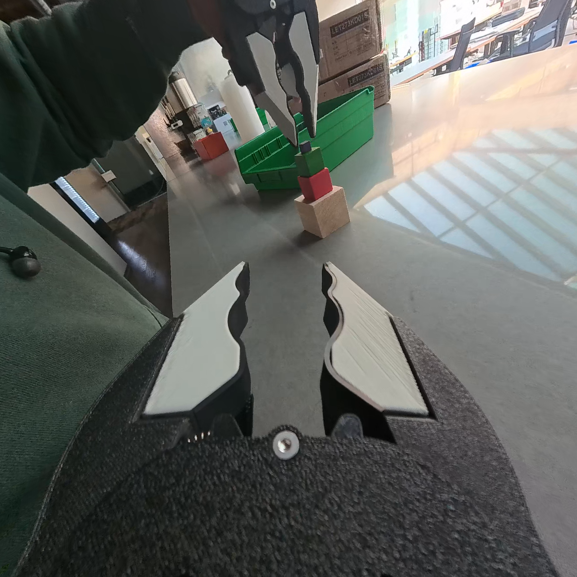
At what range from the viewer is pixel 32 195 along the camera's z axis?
257.9 cm

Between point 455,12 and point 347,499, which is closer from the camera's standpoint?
point 347,499

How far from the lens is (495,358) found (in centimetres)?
15.6

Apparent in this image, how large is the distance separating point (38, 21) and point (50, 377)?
36.5cm

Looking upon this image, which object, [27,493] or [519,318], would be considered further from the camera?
[519,318]

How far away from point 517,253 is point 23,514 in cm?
37.3

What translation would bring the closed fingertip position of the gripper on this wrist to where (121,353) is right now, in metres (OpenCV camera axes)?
(-0.140, 0.069, 0.050)

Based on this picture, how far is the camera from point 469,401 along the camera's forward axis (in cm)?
6.4

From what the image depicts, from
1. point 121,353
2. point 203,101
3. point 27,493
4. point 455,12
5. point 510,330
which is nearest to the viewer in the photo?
point 27,493

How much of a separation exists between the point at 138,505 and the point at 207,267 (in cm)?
37.9

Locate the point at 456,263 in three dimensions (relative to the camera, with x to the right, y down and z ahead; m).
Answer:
(0.155, -0.023, 0.223)

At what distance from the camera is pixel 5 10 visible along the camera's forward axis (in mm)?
2824

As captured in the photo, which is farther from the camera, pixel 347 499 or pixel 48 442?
pixel 48 442

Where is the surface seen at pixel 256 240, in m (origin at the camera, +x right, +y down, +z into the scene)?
(-0.054, -0.081, 0.410)

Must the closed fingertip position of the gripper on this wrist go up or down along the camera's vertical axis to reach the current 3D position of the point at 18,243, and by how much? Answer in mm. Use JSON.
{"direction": "up", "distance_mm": 19}

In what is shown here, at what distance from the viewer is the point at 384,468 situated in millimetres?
48

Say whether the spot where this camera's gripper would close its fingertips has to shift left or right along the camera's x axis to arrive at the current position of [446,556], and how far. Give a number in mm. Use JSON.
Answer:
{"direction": "right", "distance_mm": 25}

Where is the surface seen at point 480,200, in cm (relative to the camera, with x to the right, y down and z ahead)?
(21.9, -10.0, 27.7)

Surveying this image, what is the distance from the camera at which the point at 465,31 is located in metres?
2.455

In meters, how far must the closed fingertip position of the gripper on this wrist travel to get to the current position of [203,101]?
3.457

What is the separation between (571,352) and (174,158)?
307.4 cm

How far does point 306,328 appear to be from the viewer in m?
0.231

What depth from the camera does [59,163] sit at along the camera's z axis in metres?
0.318

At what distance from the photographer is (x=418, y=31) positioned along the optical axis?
4.680 m

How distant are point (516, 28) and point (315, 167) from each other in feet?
15.245

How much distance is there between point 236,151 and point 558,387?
0.636 m

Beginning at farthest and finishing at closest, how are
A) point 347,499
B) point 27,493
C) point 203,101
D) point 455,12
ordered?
1. point 455,12
2. point 203,101
3. point 27,493
4. point 347,499
